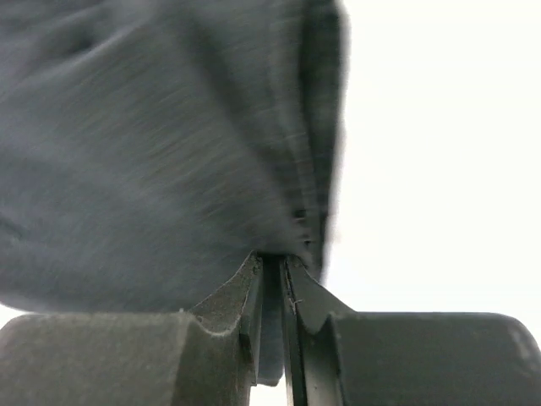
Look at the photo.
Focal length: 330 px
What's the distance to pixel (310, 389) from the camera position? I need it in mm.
Roughly 60 mm.

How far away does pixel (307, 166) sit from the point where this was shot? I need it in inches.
Roughly 5.3 in.

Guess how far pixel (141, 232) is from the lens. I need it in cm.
Roughly 16.2 cm.

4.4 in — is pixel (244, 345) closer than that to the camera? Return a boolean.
True

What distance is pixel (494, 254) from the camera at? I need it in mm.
Roughly 135 mm.

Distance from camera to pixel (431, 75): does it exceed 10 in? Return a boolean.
False

